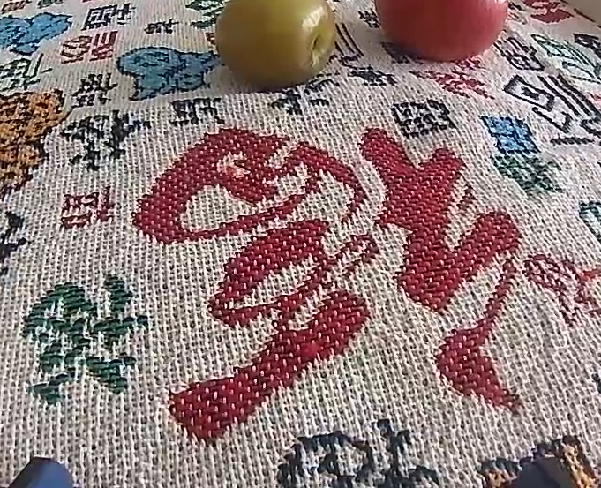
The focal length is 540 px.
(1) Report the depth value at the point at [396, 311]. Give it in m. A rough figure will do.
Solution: It's about 0.15 meters away.
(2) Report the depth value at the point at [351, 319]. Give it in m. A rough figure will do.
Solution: It's about 0.14 meters away.
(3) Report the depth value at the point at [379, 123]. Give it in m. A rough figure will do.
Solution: It's about 0.21 meters away.
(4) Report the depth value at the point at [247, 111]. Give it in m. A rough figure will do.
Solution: It's about 0.21 meters away.
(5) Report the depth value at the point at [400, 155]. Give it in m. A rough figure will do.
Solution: It's about 0.20 meters away.
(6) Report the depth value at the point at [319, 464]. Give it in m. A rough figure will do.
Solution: It's about 0.11 meters away.
